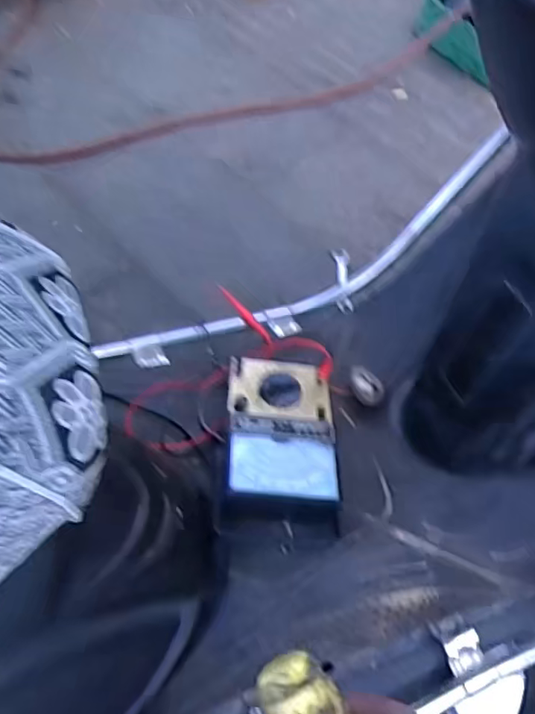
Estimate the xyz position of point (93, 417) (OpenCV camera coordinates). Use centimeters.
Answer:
(-7.9, 2.7, 24.8)

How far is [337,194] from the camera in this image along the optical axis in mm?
1178

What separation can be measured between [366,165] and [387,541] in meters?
0.92

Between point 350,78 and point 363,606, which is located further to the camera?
point 350,78

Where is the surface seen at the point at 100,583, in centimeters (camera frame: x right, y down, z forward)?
(-11.5, 15.5, 37.4)

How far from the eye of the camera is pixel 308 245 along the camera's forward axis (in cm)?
111.7

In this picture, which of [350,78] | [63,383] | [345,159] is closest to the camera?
[63,383]

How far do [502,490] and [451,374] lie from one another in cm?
13.0

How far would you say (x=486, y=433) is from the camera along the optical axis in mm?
524

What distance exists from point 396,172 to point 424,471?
0.83m

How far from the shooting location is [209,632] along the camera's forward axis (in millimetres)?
463

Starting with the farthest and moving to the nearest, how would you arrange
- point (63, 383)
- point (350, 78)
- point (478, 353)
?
1. point (350, 78)
2. point (478, 353)
3. point (63, 383)

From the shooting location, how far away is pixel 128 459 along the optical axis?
1.565ft

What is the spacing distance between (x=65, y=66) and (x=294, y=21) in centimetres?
62.6

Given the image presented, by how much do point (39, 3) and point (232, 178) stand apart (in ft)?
2.71

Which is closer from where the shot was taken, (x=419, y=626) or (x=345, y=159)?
(x=419, y=626)

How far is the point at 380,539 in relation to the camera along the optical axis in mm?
537

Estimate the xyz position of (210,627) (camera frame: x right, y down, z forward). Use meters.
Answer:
(-0.049, 0.231, 0.469)

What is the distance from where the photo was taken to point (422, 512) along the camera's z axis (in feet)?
1.83

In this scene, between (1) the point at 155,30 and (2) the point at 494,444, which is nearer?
(2) the point at 494,444

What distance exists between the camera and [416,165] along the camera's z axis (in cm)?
122.4

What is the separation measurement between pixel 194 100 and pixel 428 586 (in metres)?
1.22

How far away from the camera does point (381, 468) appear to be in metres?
0.59
